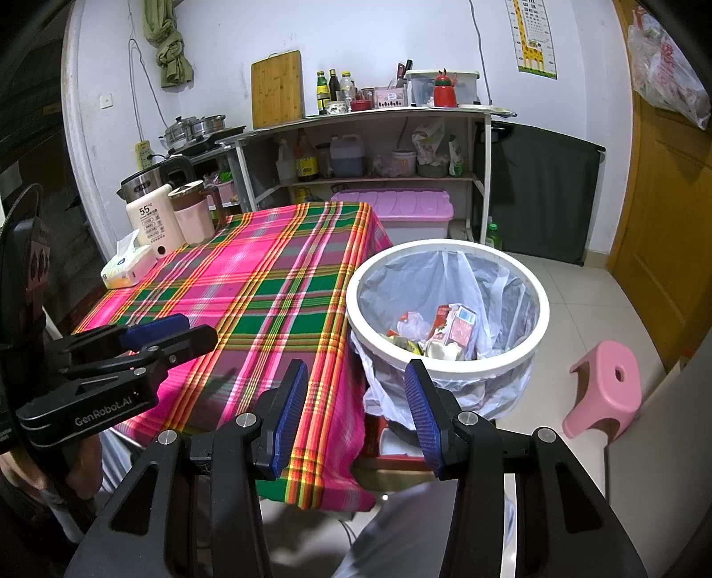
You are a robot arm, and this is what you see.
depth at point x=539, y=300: 261 mm
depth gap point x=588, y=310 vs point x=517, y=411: 233 mm
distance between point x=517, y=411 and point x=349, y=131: 1363 mm
